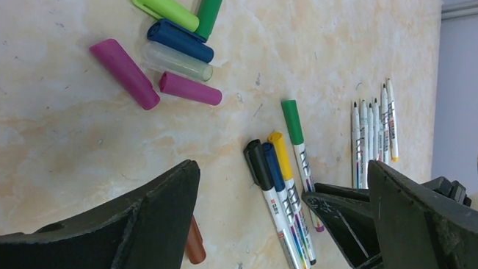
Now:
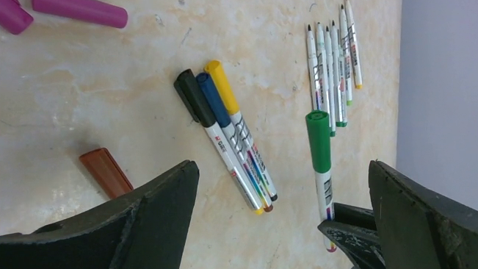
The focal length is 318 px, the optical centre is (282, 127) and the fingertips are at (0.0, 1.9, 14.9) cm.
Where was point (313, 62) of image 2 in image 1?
[356, 135]
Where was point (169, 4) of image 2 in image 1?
[249, 85]
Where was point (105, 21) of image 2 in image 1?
[206, 100]
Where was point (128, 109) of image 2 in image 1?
[208, 170]
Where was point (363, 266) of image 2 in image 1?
out of view
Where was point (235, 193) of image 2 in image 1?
[279, 254]
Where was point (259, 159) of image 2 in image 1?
[304, 223]
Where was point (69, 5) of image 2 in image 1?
[184, 88]
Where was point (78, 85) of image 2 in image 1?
[176, 149]
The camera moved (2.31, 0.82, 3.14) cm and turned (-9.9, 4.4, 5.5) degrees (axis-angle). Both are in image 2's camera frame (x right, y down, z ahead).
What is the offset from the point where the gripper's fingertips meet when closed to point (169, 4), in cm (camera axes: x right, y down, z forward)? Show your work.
Same point in image 1: (249, 85)
Lens distortion: small
With the camera's turn undone = (249, 85) rotated by (9.9, -4.4, -5.5) degrees = (215, 31)
Shift in x = 215 - 169 = 46 px
Pixels from centre = 215 - 282 = -67 px
Depth = (focal length * move right - pixels from centre * move ahead) / shift = (318 * 2.31 - (-67) * 3.14) / 46 = (734.58 - (-210.38)) / 46 = 944.96 / 46 = 20.5 cm
Right of the camera = (x - centre x) * depth / focal length = (169 - 282) * 20.5 / 318 = -7.3 cm
Down from the camera = (y - centre y) * depth / focal length = (4 - 127) * 20.5 / 318 = -7.9 cm
From the fingertips = (right, down, depth) - fingertips = (-7.3, -7.9, 20.5) - (0.0, 1.9, 14.9) = (-7.3, -9.8, 5.6) cm
Would closing now pinch that exact spot? no
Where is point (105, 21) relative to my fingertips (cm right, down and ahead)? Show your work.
Same point in image 1: (206, 100)
Lens distortion: small
With the camera's turn undone = (206, 100) rotated by (9.9, -4.4, -5.5) degrees = (172, 51)
Shift in x = 172 - 105 = 67 px
Pixels from centre = 172 - 282 = -110 px
Depth = (focal length * move right - pixels from centre * move ahead) / shift = (318 * 2.31 - (-110) * 3.14) / 67 = (734.58 - (-345.4)) / 67 = 1079.98 / 67 = 16.1 cm
Right of the camera = (x - centre x) * depth / focal length = (105 - 282) * 16.1 / 318 = -9.0 cm
Down from the camera = (y - centre y) * depth / focal length = (21 - 127) * 16.1 / 318 = -5.4 cm
From the fingertips = (right, down, depth) - fingertips = (-9.0, -5.4, 16.1) - (0.0, 1.9, 14.9) = (-9.0, -7.3, 1.2) cm
Would closing now pinch that exact spot? no
